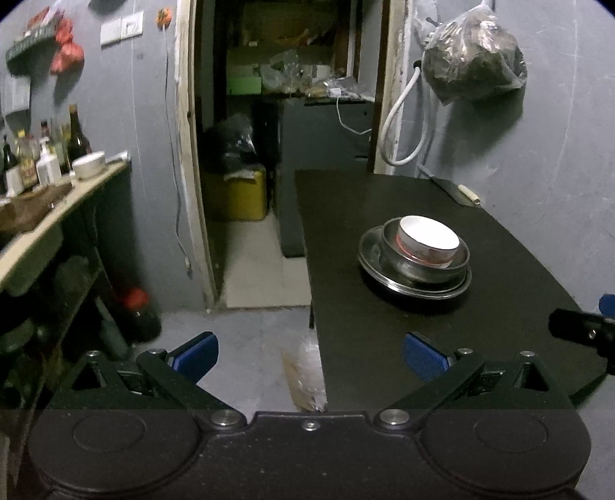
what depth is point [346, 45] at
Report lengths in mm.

The depth is 1678 millimeters.

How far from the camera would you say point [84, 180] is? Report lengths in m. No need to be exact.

0.70 meters or so.

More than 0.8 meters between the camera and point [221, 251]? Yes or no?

yes

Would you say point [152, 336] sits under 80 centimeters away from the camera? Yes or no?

no

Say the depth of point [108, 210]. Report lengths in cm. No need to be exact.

About 95 centimeters from the camera.

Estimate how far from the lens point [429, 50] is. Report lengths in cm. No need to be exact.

51 centimeters from the camera.

